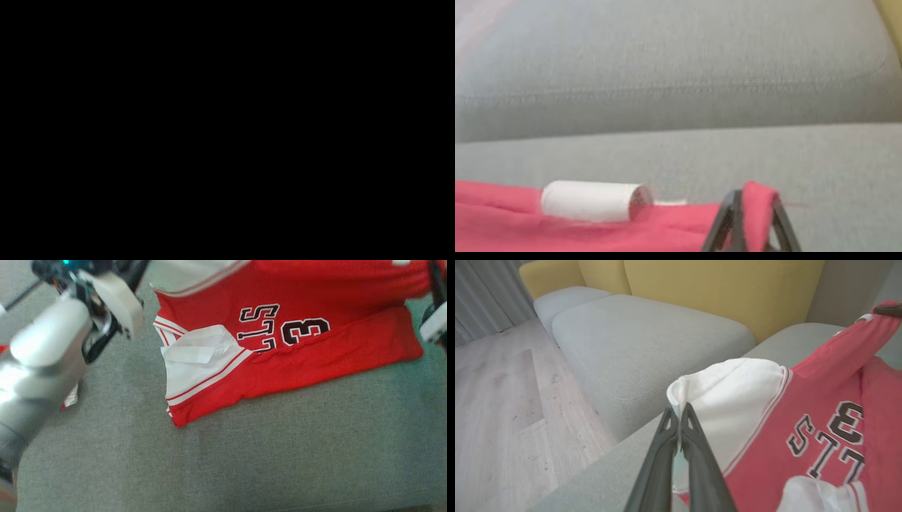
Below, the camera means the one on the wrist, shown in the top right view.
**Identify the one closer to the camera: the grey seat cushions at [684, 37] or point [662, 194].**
Point [662, 194].

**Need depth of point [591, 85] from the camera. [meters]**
0.450 m.

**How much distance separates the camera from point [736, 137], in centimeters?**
30.4 cm.

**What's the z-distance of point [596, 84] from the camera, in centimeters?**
44.9 cm.

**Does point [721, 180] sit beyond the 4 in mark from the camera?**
Yes.

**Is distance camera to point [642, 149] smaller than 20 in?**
Yes.

